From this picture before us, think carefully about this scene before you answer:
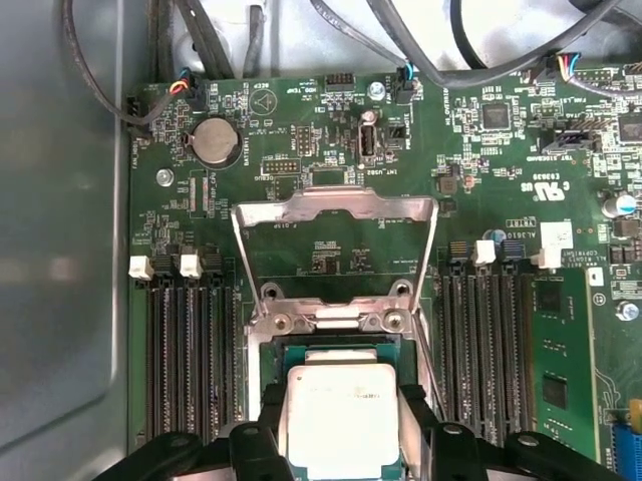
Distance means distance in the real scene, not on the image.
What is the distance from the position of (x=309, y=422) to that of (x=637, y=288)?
146mm

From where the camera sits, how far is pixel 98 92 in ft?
0.482

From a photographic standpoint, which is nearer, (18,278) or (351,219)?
(18,278)

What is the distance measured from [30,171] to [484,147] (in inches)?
6.67

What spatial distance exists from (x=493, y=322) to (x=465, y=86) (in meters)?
0.099

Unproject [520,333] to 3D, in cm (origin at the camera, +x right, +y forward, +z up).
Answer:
(8.2, 16.0, -3.6)

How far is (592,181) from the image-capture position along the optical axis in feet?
0.554

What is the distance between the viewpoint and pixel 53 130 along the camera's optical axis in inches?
5.22

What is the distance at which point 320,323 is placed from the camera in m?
0.162

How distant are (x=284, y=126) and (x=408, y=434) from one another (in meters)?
0.131

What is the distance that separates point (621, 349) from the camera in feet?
0.535

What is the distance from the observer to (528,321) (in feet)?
0.523

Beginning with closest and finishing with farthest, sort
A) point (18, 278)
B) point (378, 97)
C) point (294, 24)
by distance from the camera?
point (18, 278), point (378, 97), point (294, 24)

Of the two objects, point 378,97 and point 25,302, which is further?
point 378,97

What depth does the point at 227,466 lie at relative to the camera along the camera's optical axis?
99 millimetres

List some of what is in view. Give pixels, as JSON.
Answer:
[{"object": "cpu cover", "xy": [336, 203]}]

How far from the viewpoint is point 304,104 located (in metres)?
0.176

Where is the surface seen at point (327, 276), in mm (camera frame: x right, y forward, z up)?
(4, 170, -13)
